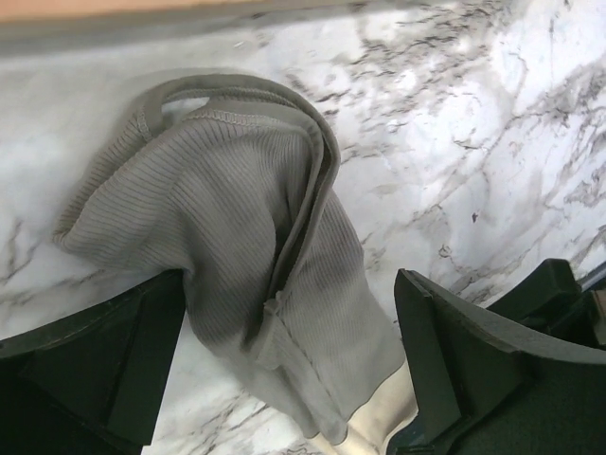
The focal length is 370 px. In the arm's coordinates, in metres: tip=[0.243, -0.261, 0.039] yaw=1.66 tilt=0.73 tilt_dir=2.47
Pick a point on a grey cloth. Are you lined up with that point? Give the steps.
Grey cloth: pixel (220, 194)
Where the gripper would land if lowered vertically: (276, 268)
Gap right in the picture ≈ -0.022 m
Gap up in the picture ≈ 0.036 m
Picture right, in the arm's axes = (cos(yaw), sin(yaw)) = (cos(1.66), sin(1.66)) = (-0.089, 0.996)
Picture up, in the arm's axes = (-sin(yaw), cos(yaw)) = (-0.996, -0.089)
Move = gap right × picture right + gap up × picture up = -0.022 × (-0.089, 0.996) + 0.036 × (-0.996, -0.089) = (-0.034, -0.025) m
Target = tip + move = (0.243, -0.261) + (-0.034, -0.025) = (0.209, -0.286) m
Length of the move = √((-0.034)² + (-0.025)²) = 0.042 m
Lined up (within 0.02 m)? 0.042 ≥ 0.02, so no
